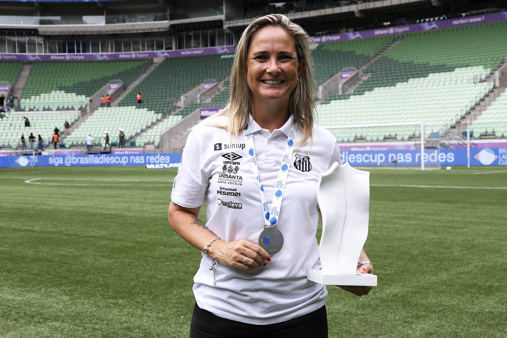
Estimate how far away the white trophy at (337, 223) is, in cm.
160.8
